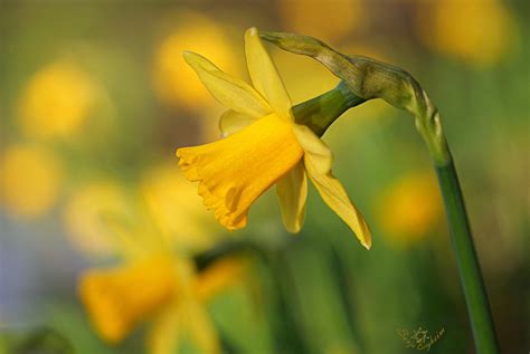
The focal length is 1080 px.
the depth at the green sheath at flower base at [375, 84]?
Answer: 21.3 centimeters
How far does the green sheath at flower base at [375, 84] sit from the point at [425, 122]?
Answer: 1.3 centimeters
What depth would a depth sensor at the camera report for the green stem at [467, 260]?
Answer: 21.4 centimeters
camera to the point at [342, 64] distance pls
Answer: 21.2 centimeters
